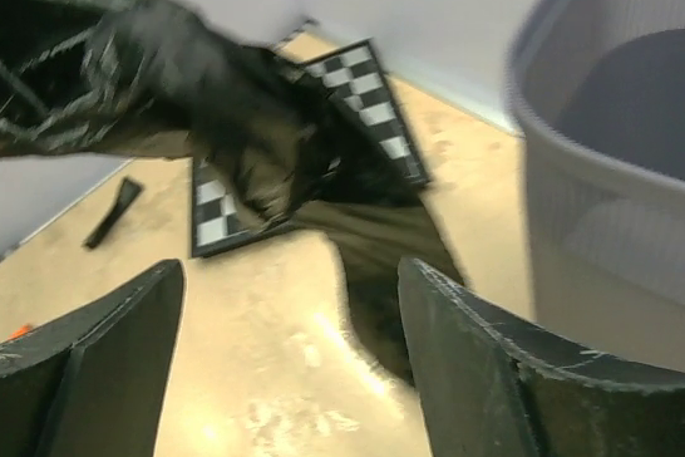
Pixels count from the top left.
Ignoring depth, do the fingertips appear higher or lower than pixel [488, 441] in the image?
higher
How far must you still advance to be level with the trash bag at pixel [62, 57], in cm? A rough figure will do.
roughly 9 centimeters
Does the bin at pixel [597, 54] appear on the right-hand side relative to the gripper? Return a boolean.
true
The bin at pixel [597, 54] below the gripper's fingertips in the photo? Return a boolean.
false
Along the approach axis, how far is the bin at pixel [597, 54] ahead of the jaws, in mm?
roughly 233 millimeters
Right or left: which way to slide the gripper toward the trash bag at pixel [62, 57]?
left
